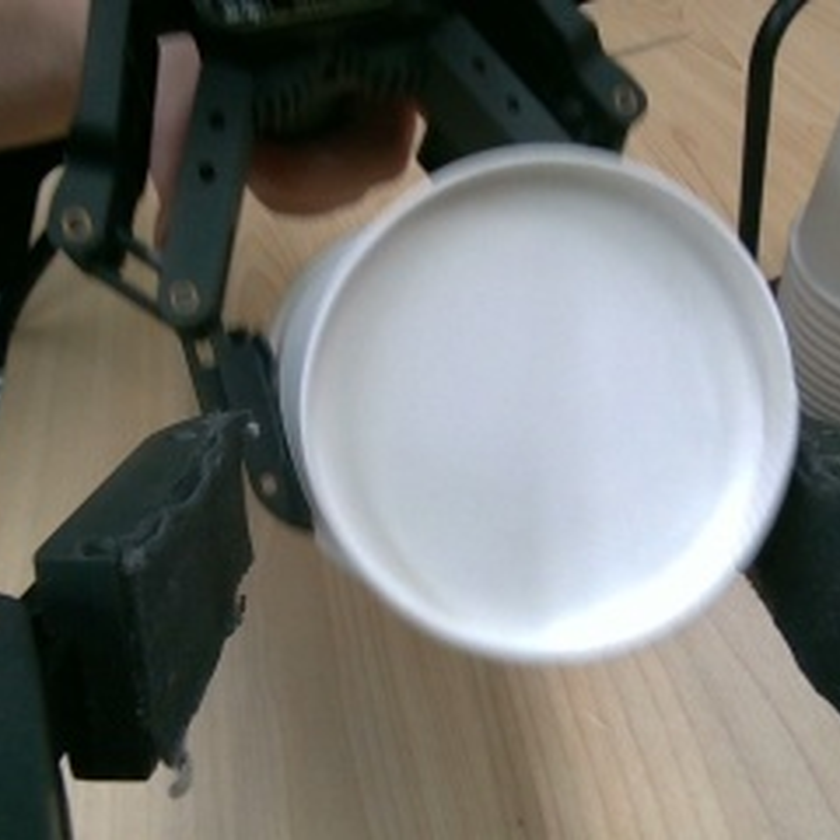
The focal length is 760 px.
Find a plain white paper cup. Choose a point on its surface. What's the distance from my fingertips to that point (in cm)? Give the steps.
Where the fingertips would meet: at (492, 463), depth: about 11.2 cm
Plain white paper cup: at (540, 386), depth: about 10.6 cm
Forward = object depth - fingertip depth = 10.6 - 11.2 = -0.6 cm
Right of the fingertips: about 0.6 cm
Down from the fingertips: about -1.1 cm
Total distance = sqrt(forward^2 + right^2 + down^2) = sqrt((-0.6)^2 + 0.6^2 + (-1.1)^2) = 1.4 cm
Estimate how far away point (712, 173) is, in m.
0.355
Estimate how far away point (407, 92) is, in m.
0.159
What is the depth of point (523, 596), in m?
0.107
